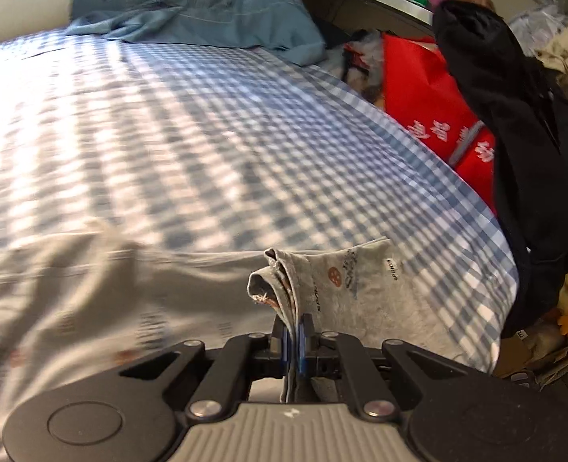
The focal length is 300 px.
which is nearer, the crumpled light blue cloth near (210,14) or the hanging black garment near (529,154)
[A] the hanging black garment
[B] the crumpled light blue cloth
[A]

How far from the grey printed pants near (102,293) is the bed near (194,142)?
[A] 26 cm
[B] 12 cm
[A]

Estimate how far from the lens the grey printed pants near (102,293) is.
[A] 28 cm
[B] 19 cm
[B]

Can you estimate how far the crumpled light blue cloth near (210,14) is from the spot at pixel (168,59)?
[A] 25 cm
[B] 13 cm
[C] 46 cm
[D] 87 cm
[C]

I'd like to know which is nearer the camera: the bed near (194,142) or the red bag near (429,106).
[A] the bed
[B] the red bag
[A]

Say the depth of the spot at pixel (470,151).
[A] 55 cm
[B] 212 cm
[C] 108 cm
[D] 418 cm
[A]

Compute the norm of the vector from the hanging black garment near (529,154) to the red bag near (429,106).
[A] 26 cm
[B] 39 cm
[A]

